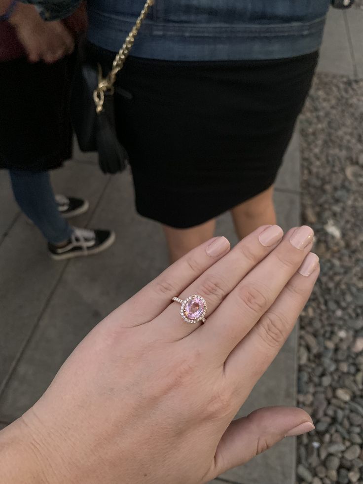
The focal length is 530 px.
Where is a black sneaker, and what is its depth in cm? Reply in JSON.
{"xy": [83, 243], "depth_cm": 203.4}
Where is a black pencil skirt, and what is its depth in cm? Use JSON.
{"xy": [207, 131], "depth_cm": 117.3}
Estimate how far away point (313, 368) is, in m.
1.78
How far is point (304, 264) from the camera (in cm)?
106.8
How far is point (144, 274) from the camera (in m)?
2.04
